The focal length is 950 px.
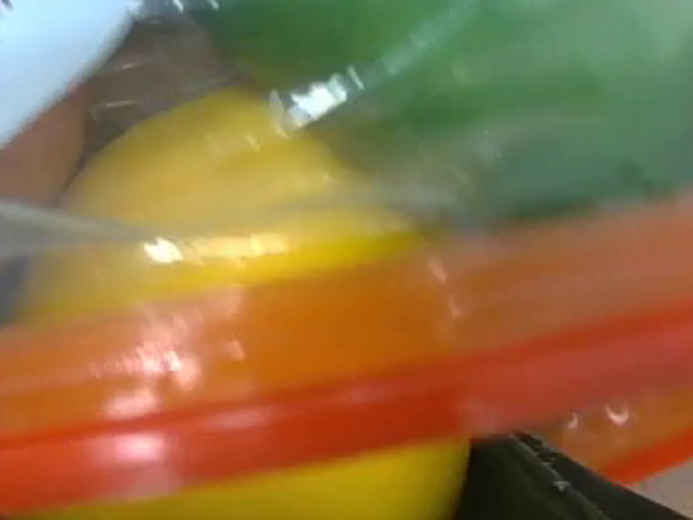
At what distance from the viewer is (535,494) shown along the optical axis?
11.0 centimetres

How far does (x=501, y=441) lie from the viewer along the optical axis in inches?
5.01

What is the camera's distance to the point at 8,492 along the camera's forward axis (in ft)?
0.28

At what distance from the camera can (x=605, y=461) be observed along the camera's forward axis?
0.547ft
